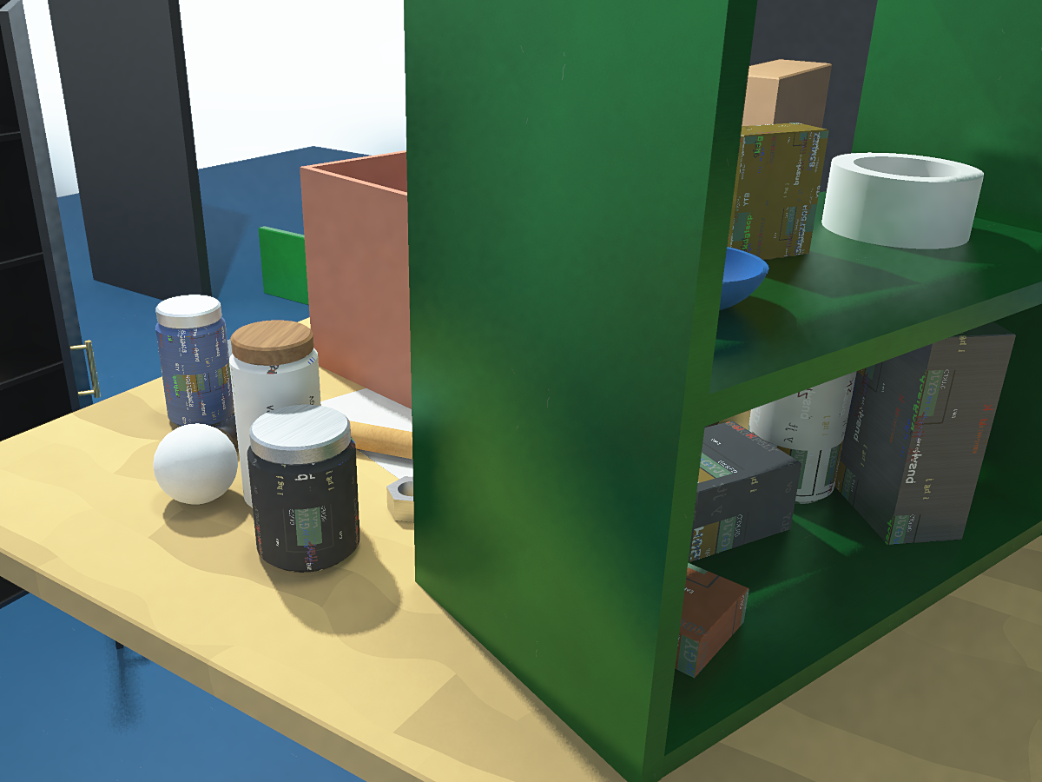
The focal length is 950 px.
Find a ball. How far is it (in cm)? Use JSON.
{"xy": [195, 464], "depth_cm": 76.0}
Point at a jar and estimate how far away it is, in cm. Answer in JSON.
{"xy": [194, 361], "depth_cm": 88.6}
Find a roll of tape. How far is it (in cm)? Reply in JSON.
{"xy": [901, 200], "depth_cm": 67.2}
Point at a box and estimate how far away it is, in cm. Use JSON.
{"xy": [776, 189], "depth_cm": 62.5}
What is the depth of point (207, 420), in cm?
91.4
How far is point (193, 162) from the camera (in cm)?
352.7
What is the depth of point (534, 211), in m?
0.489
